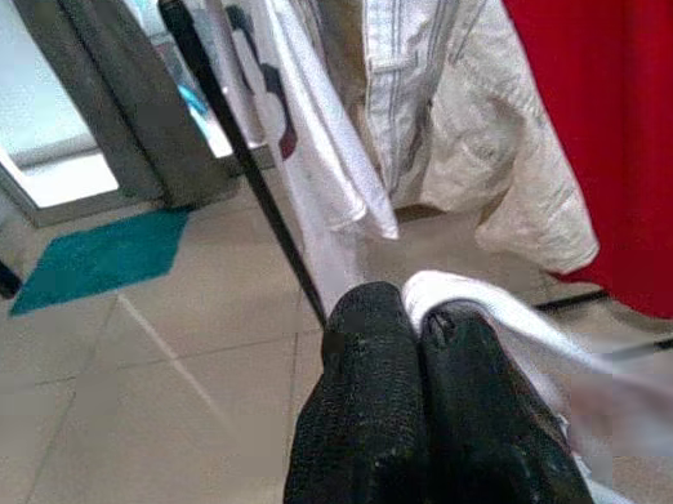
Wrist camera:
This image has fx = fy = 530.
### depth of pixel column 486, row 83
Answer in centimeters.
46.6 centimeters

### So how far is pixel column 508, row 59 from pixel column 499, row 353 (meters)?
0.437 meters

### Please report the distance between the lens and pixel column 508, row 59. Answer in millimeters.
447 millimeters

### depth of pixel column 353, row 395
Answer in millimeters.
63 millimeters

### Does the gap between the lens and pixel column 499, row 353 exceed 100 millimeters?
no

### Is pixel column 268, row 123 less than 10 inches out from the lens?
no

